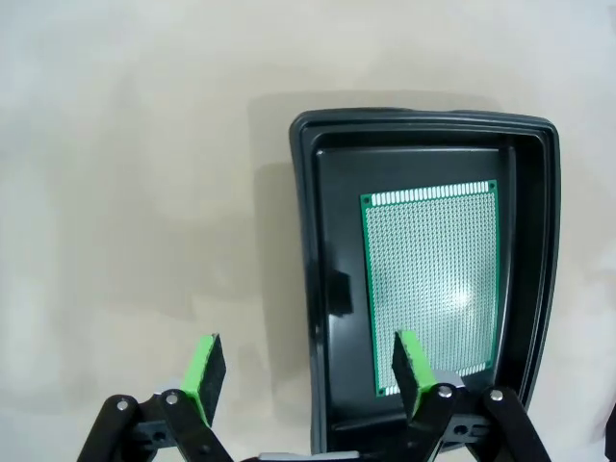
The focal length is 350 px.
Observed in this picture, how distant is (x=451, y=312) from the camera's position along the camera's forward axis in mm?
185

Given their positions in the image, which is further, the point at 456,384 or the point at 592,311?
the point at 592,311

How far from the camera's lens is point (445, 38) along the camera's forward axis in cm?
16.0

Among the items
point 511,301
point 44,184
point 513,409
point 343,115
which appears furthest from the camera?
point 511,301

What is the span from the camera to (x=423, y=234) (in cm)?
17.6

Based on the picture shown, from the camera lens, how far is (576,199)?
7.11 inches

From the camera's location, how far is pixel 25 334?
6.79 inches

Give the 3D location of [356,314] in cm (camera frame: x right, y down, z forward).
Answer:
(2.6, 4.2, 17.9)

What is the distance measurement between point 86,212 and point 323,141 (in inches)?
5.23

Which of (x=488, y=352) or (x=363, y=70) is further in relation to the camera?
(x=488, y=352)

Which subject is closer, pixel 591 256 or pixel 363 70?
pixel 363 70

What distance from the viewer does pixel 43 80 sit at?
147 mm

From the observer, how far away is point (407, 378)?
0.115m

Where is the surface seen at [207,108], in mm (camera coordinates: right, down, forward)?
(-50, -63, 159)

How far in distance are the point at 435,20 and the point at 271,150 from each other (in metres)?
0.118

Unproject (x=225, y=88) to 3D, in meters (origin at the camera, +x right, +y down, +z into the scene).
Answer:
(-0.041, -0.073, 0.158)

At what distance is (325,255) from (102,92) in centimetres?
14.9

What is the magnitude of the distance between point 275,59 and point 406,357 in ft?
0.486

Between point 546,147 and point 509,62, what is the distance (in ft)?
0.197

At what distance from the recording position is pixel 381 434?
0.603 feet

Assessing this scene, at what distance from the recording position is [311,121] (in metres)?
0.133

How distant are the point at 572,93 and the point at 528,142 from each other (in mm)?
75

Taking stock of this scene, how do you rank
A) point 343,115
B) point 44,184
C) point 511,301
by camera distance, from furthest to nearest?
point 511,301, point 44,184, point 343,115
